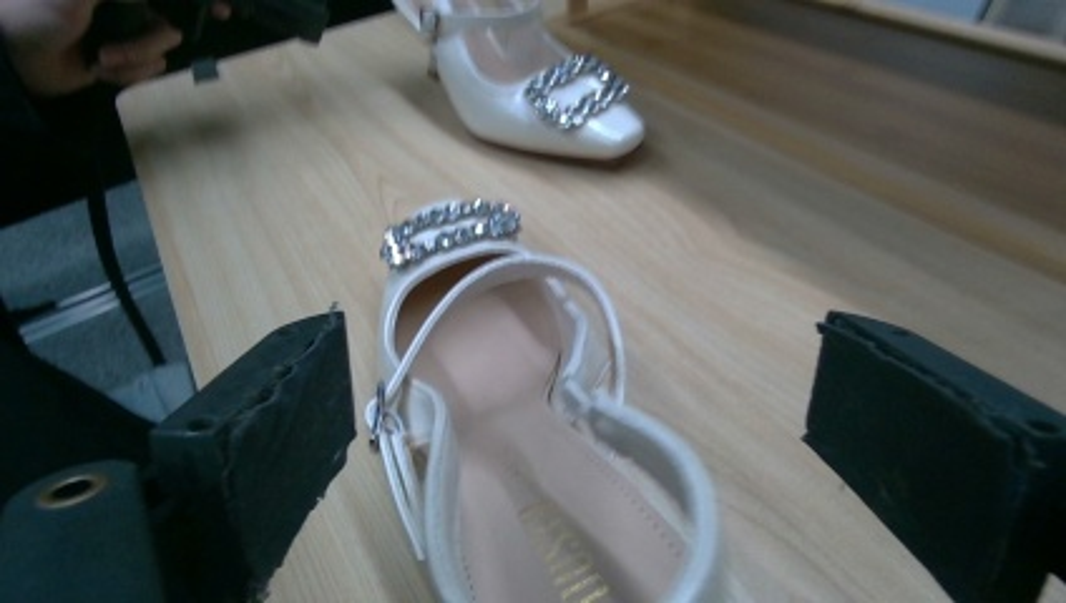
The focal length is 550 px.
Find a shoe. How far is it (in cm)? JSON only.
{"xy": [554, 491], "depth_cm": 18.3}
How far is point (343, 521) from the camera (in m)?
0.183
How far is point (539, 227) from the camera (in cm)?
28.9
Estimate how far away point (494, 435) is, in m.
0.199
